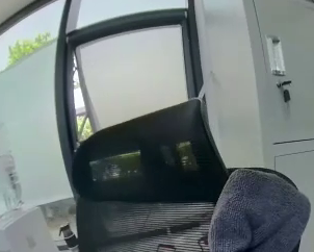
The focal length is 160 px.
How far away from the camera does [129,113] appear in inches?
52.39

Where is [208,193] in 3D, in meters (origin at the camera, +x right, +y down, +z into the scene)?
(0.068, 0.093, 0.202)

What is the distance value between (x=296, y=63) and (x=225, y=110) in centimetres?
32.3

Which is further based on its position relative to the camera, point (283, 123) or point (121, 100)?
point (121, 100)

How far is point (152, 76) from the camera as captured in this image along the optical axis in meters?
1.305

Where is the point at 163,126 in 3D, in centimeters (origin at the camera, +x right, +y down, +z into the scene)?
(1.1, 0.1, 27.4)

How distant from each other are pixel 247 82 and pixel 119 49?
1.187 metres

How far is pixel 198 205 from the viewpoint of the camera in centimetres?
21.3

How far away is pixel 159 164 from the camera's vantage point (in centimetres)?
26.4

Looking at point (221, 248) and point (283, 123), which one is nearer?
point (221, 248)

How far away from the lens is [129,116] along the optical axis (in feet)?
4.370

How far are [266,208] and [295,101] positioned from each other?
36.9 cm

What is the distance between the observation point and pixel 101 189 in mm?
351

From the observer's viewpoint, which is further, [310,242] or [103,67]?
[103,67]

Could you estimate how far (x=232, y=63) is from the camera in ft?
1.578

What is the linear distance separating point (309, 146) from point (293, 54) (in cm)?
25.4

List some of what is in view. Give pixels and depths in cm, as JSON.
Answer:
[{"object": "grey cloth", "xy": [253, 218], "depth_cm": 7.2}]

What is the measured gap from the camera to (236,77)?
1.499 feet
